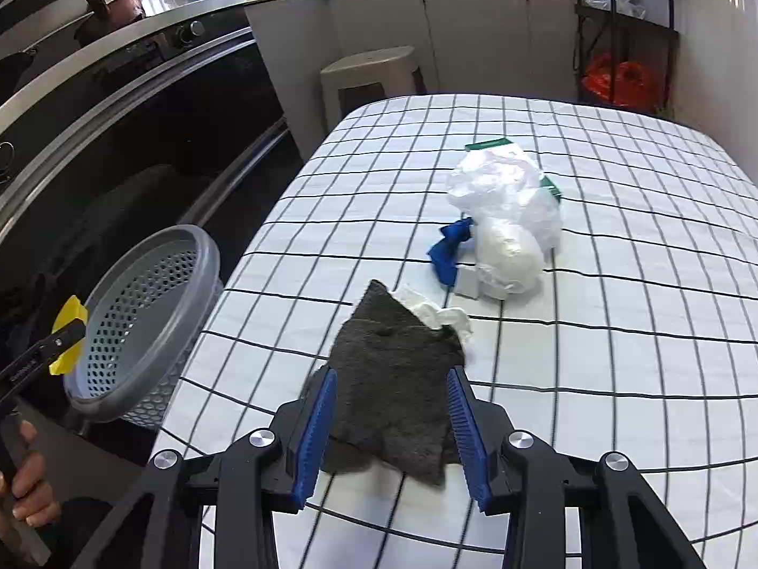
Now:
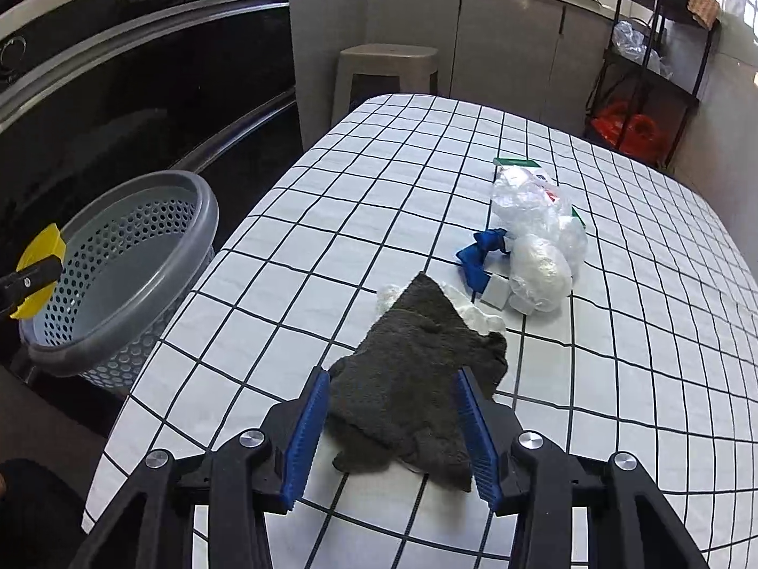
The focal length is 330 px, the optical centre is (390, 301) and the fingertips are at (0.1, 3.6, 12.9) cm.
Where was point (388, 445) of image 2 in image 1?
[357, 446]
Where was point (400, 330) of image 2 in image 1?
[354, 339]
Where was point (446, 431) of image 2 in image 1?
[412, 428]
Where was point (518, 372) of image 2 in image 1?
[496, 360]
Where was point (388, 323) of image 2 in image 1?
[344, 334]
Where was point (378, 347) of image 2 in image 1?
[335, 358]
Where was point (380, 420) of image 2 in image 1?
[344, 424]
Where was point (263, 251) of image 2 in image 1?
[257, 285]
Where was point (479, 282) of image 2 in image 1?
[450, 276]
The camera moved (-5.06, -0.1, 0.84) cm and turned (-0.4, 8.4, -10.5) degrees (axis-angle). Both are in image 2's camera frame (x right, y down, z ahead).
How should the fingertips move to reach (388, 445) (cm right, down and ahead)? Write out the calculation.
Same point in image 1: (357, 446)
Lens distortion: small
Corrected for the turn = (357, 446) rotated by (0.4, -8.4, 10.5) degrees = (281, 435)
Shift in x = 281 - 388 = -107 px
Pixels from centre = 281 - 390 = -109 px
Depth = (focal length * move right - pixels from centre * move ahead) / shift = (330 * (-5.06) - (-109) * 0.84) / (-107) = (-1669.8 - (-91.56)) / (-107) = -1578.24 / (-107) = 14.7 cm
Right of the camera: about -0.1 cm
Down from the camera: about 6.9 cm
Offset = (right, down, depth) - fingertips = (-0.1, 6.9, 14.7) - (0.1, 3.6, 12.9) = (-0.2, 3.3, 1.8) cm
Would the fingertips close on that exact spot? no
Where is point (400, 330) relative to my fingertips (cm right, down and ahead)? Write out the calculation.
Same point in image 1: (354, 339)
Lens distortion: small
Corrected for the turn = (354, 339) rotated by (0.4, -8.4, 10.5) degrees = (298, 326)
Shift in x = 298 - 400 = -102 px
Pixels from centre = 298 - 390 = -92 px
Depth = (focal length * move right - pixels from centre * move ahead) / shift = (330 * (-5.06) - (-92) * 0.84) / (-102) = (-1669.8 - (-77.28)) / (-102) = -1592.52 / (-102) = 15.6 cm
Right of the camera = (x - centre x) * depth / focal length = (400 - 390) * 15.6 / 330 = 0.5 cm
Down from the camera = (y - centre y) * depth / focal length = (330 - 301) * 15.6 / 330 = 1.4 cm
Offset = (right, down, depth) - fingertips = (0.5, 1.4, 15.6) - (0.1, 3.6, 12.9) = (0.4, -2.2, 2.7) cm
Would the fingertips close on that exact spot? no
